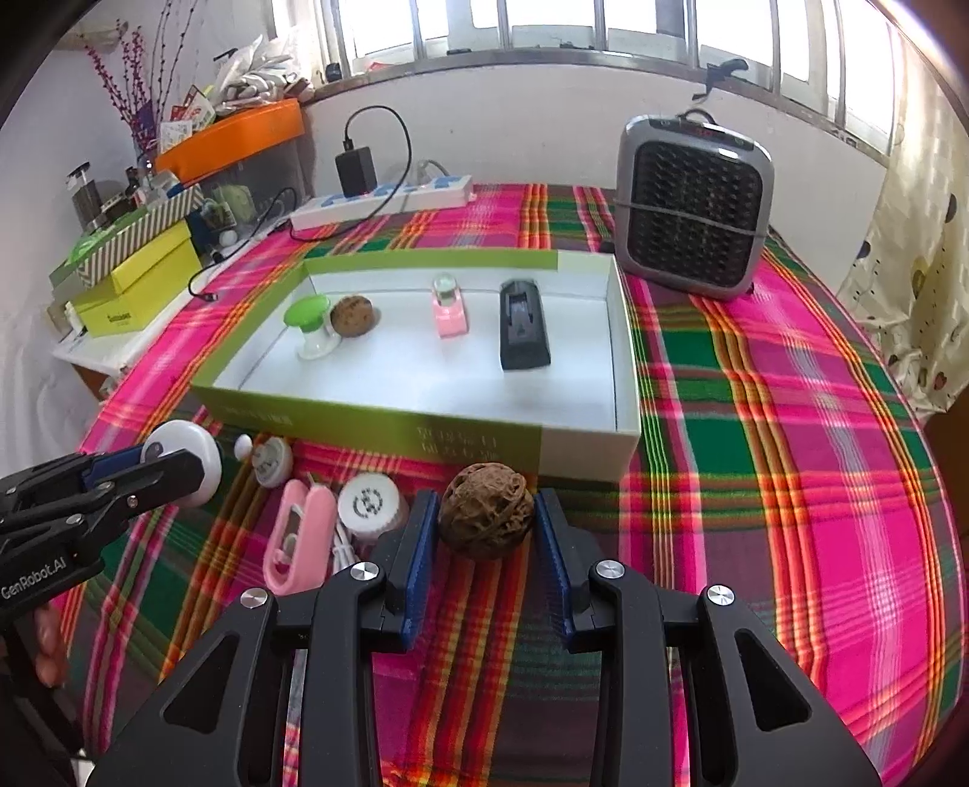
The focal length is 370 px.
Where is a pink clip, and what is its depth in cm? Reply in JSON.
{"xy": [450, 306], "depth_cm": 21.5}
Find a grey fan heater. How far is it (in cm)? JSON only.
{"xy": [694, 209], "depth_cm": 19.8}
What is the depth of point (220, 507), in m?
0.159
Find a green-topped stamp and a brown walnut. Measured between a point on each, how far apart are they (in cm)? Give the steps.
Green-topped stamp: pixel (312, 324), depth ~ 21.3 cm
Brown walnut: pixel (486, 515), depth ~ 10.3 cm
Gap across the image ~ 13.5 cm
Depth gap = 21.3 - 10.3 = 11.0 cm
Straight-line distance = sqrt(gap across the image**2 + depth gap**2) = sqrt(13.5**2 + 11.0**2) = 17.4 cm
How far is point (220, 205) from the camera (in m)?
0.436
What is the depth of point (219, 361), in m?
0.193
